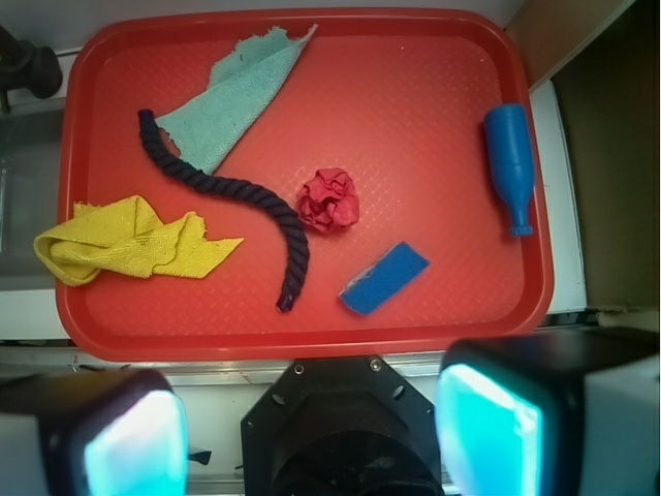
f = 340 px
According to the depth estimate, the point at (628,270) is 9.8 inches from the camera.
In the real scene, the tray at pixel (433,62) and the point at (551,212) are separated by 6.8 inches, point to point.
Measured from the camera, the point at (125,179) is 11.4 inches away.
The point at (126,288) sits 11.1 inches from the camera.
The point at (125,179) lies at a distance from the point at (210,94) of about 4.1 inches.
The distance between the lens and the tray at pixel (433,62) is 11.9 inches.
